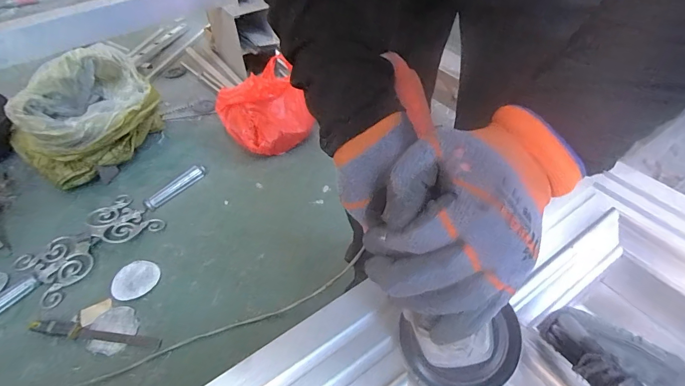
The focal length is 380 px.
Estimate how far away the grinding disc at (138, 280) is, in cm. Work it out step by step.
Opposite edges: (110, 293), (160, 268)
Physical span ≈ 14.3 cm
Span in the image = √((160 - 110)² + (293 - 268)²) = 56 px
Depth = focal length · physical span / span in the image = 380 · 14.3 / 56 = 97.0 cm
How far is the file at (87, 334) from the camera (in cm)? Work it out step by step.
Opposite edges: (30, 323), (161, 344)
Physical span ≈ 30.4 cm
Span in the image = √((161 - 30)² + (344 - 323)²) = 133 px
Depth = focal length · physical span / span in the image = 380 · 30.4 / 133 = 86.9 cm
